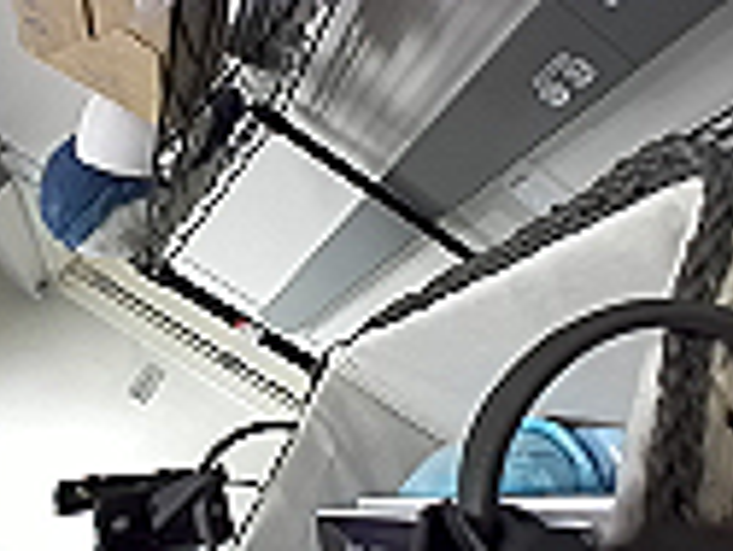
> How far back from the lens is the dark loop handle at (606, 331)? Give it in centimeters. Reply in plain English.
Relative to the camera, the dark loop handle at (606, 331) sits at a depth of 14.4 cm.
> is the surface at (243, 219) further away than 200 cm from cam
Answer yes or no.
No.
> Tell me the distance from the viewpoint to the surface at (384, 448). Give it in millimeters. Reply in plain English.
The surface at (384, 448) has a depth from the camera of 410 mm.
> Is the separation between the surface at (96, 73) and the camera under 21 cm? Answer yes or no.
No.
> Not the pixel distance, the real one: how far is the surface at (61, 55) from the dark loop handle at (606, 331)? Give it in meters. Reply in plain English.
Going straight from the surface at (61, 55) to the dark loop handle at (606, 331) covers 0.474 m.
